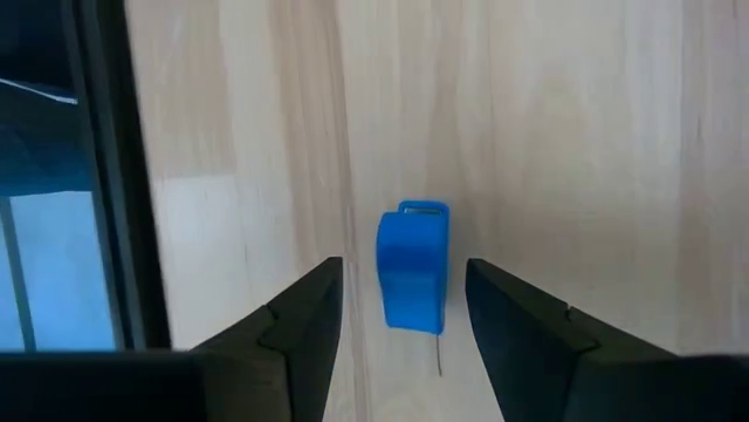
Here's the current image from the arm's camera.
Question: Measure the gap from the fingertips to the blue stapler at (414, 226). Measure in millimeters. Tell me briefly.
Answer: The blue stapler at (414, 226) sits 14 mm from the gripper's fingertips.

